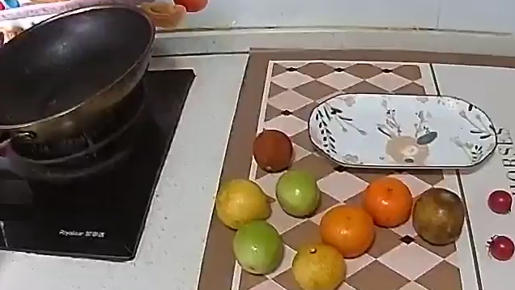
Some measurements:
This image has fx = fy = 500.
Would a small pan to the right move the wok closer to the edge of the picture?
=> yes
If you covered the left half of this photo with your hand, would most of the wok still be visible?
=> no
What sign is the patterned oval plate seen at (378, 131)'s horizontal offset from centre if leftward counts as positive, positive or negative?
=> negative
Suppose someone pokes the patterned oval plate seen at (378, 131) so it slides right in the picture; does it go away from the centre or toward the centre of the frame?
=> away from the centre
